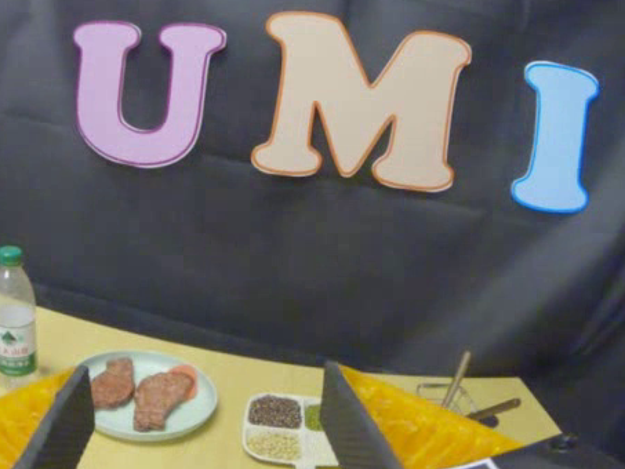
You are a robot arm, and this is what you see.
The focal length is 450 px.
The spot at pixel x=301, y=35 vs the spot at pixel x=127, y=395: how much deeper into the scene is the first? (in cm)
Compared with the spot at pixel x=127, y=395, the spot at pixel x=301, y=35 is farther from the lens by 18.1 centimetres.
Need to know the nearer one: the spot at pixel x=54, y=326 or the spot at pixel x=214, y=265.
Of the spot at pixel x=54, y=326 and the spot at pixel x=214, y=265, the one in front from the camera's view is the spot at pixel x=54, y=326.
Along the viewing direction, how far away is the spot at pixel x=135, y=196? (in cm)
As far as I can tell, the spot at pixel x=135, y=196 is 80.5 centimetres from the camera.
